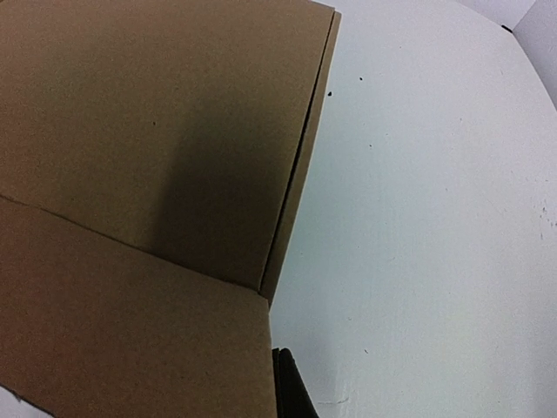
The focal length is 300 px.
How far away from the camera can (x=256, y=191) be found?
0.111m

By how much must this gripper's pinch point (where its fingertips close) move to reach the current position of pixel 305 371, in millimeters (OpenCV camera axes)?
(18, 31, 45)

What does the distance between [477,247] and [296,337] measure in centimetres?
14.8

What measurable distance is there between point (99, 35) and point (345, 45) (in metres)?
0.207

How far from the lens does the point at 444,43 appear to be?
0.288 meters

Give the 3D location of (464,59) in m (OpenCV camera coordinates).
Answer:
(0.235, -0.184, 0.283)

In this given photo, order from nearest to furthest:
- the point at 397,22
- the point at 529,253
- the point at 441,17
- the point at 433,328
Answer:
the point at 433,328 → the point at 529,253 → the point at 397,22 → the point at 441,17

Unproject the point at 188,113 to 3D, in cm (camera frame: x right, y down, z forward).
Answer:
(-3.4, -3.9, 11.6)

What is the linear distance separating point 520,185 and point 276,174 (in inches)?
10.22

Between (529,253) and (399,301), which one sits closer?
(399,301)

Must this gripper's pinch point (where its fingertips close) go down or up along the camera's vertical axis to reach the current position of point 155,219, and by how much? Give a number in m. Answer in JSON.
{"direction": "up", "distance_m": 0.049}

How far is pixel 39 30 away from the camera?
4.58 inches

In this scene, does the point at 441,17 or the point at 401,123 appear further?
the point at 441,17

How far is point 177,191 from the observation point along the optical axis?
0.348 feet

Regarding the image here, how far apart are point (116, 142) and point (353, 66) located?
0.205 metres

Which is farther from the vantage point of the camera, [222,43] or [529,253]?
[529,253]

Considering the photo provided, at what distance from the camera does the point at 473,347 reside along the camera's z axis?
0.509 feet

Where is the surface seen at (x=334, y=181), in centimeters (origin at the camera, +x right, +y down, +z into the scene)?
(3.9, -1.7, 18.3)

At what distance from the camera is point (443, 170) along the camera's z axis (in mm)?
203

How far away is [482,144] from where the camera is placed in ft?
0.744

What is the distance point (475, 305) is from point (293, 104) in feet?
0.581

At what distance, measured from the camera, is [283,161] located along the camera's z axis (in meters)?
0.116

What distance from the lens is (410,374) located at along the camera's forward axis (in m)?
0.144

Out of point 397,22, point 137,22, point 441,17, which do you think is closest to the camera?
point 137,22

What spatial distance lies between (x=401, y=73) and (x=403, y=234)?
16.0 cm

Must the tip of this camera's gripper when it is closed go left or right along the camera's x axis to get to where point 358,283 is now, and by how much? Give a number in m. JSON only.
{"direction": "right", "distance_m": 0.049}

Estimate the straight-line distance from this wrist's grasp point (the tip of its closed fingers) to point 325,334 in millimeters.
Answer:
63
